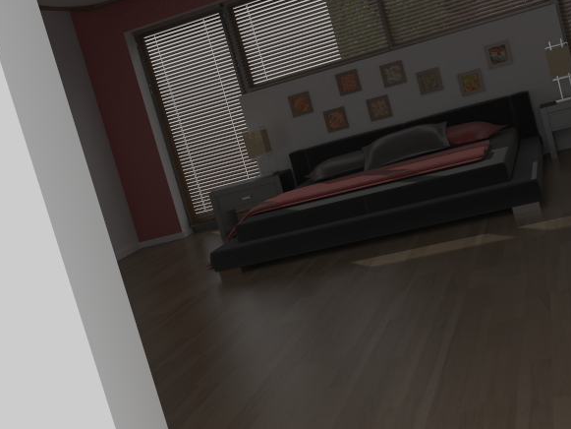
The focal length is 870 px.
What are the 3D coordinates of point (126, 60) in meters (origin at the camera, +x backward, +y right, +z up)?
(-8.53, -1.56, 1.51)

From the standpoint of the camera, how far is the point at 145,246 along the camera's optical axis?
8858 mm

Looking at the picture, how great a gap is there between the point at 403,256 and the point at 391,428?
2433 mm

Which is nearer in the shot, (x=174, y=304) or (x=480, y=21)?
(x=174, y=304)

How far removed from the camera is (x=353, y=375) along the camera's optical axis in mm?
3193

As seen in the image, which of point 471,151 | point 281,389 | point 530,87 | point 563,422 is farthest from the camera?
point 530,87

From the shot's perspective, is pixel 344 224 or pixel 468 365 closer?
pixel 468 365

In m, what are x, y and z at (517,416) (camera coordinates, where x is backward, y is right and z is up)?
(-2.46, 0.65, -0.57)

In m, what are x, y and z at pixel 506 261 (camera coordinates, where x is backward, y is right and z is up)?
(-4.23, 1.07, -0.23)

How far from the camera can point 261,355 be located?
12.4 feet

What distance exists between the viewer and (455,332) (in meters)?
3.36

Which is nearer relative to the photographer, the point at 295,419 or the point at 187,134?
the point at 295,419

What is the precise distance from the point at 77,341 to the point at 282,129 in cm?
646

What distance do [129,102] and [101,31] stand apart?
0.74 metres

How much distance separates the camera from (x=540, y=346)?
296 centimetres

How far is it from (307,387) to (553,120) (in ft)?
15.0

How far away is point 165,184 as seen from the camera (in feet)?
28.5

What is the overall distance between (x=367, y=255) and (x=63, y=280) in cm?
369

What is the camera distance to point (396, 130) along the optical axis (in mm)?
7642

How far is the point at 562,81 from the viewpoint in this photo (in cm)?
736

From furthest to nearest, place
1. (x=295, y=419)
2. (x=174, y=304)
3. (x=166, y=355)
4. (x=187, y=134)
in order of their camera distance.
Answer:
(x=187, y=134) > (x=174, y=304) > (x=166, y=355) > (x=295, y=419)

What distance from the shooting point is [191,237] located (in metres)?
8.60

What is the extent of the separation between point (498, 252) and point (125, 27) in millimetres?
5217
